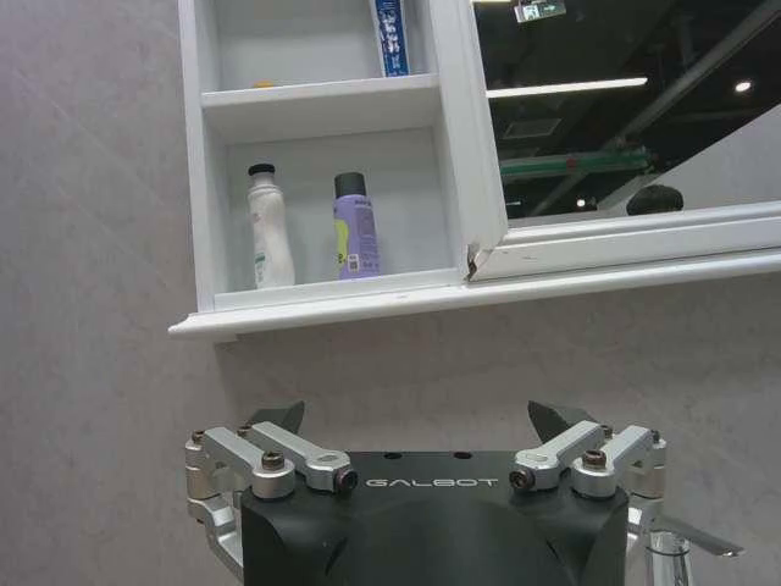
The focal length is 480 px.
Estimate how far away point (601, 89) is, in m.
0.560
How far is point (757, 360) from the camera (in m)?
0.603
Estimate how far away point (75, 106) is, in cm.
61.9
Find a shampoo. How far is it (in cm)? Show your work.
Pixel: (355, 227)
Endpoints: (336, 227), (373, 223)
Span in pixels = √((373 − 336)² + (227 − 223)²) = 37 px
Actual span ≈ 4.1 cm
Distance from the camera = focal length × actual span ÷ span in pixels = 480 × 4.1 ÷ 37 = 53.2 cm
